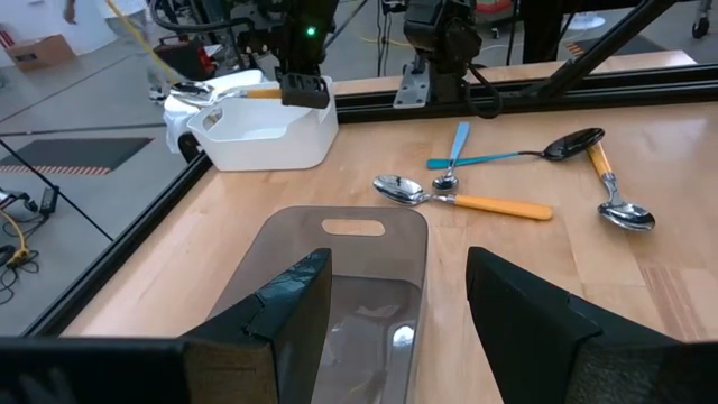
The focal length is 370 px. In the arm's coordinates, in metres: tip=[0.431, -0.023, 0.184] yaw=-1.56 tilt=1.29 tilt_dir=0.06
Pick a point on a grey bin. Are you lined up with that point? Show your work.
Grey bin: at (338, 240)
Going straight down, the gripper lands: below the picture
Offset right in the picture ≈ -0.054 m
Offset up in the picture ≈ 0.169 m
Picture right, in the arm's axes = (cos(yaw), sin(yaw)) = (cos(-1.56), sin(-1.56)) = (0.011, -1.000)
Picture up, in the arm's axes = (-sin(yaw), cos(yaw)) = (1.000, 0.011)
Move = offset right · picture right + offset up · picture up = -0.054 · (0.011, -1.000) + 0.169 · (1.000, 0.011) = (0.168, 0.056) m
New position = tip + move = (0.431, -0.023) + (0.168, 0.056) = (0.599, 0.033) m
Length of the move = √(0.168² + 0.056²) = 0.177 m
Lined up (within 0.02 m)? 0.177 ≥ 0.02, so no
